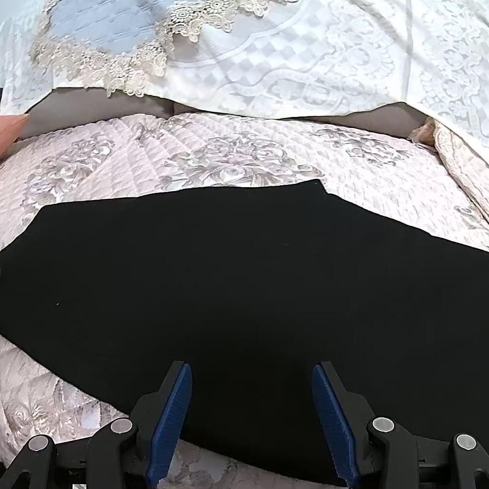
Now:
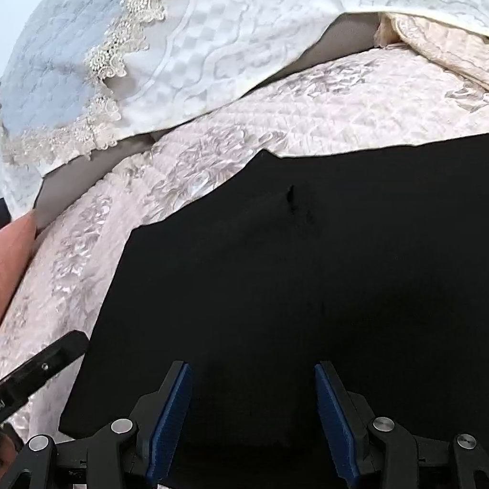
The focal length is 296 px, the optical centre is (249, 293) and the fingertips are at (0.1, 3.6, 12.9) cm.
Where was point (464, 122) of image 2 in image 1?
[463, 234]
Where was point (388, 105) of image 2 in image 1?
[411, 194]
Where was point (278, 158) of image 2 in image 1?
[326, 192]
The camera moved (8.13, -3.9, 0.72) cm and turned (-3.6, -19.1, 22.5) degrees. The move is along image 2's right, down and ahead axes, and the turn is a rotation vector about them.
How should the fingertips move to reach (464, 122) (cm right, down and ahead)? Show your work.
In image 1: (463, 234)
Lens distortion: large, but it mostly cancels out here
With the camera's turn undone = (463, 234) rotated by (3.6, 19.1, -22.5) degrees = (609, 53)
Parallax in x = 609 - 464 = 145 px
Pixels from centre = 609 - 249 = 360 px
Depth = (focal length * move right - pixels from centre * move ahead) / parallax = (296 * 8.13 - 360 * 0.72) / 145 = (2406.48 - 259.2) / 145 = 2147.28 / 145 = 14.8 cm
Right of the camera ~ 16.1 cm
Down from the camera ~ -12.8 cm
From the fingertips = (right, down, depth) - fingertips = (16.1, -12.8, 14.8) - (0.1, 3.6, 12.9) = (16.0, -16.4, 1.9) cm
Between the fingers? no
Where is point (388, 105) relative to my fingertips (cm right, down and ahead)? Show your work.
In image 1: (411, 194)
Lens distortion: large, but it mostly cancels out here
With the camera's turn undone = (411, 194) rotated by (3.6, 19.1, -22.5) degrees = (502, 48)
Parallax in x = 502 - 388 = 114 px
Pixels from centre = 502 - 249 = 253 px
Depth = (focal length * move right - pixels from centre * move ahead) / parallax = (296 * 8.13 - 253 * 0.72) / 114 = (2406.48 - 182.16) / 114 = 2224.32 / 114 = 19.5 cm
Right of the camera ~ 11.9 cm
Down from the camera ~ -16.2 cm
From the fingertips = (right, down, depth) - fingertips = (11.9, -16.2, 19.5) - (0.1, 3.6, 12.9) = (11.8, -19.8, 6.6) cm
Between the fingers? no
